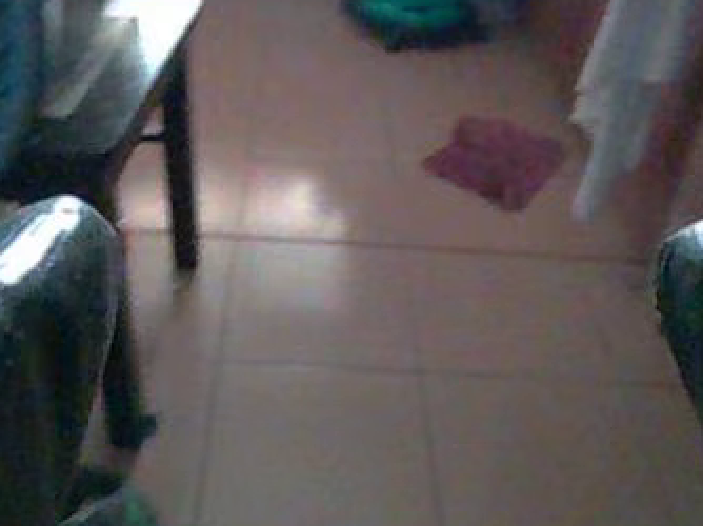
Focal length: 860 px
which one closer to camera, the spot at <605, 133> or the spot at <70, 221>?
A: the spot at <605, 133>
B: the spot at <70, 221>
B
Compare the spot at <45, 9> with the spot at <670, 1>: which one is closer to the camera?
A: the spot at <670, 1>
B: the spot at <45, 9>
B
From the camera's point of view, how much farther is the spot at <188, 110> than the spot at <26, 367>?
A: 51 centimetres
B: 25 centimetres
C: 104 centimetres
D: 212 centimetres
C
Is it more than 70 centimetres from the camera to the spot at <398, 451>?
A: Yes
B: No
A
